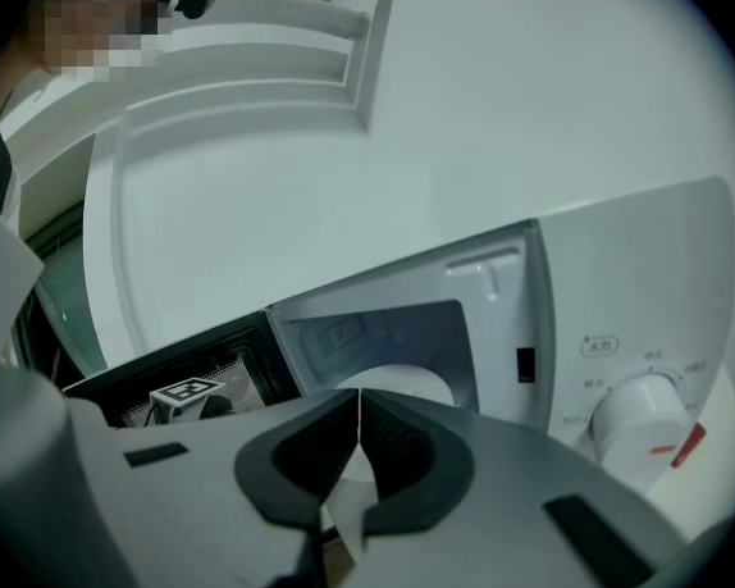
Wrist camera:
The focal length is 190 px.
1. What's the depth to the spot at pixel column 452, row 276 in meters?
roughly 0.100 m
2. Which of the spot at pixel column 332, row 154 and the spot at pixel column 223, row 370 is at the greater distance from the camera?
the spot at pixel column 332, row 154
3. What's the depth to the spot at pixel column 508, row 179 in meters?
roughly 0.374 m
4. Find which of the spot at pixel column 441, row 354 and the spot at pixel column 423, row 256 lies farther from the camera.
the spot at pixel column 441, row 354
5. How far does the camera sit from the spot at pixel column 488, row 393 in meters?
roughly 0.103 m
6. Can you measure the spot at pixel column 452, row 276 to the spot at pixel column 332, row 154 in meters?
roughly 0.755 m
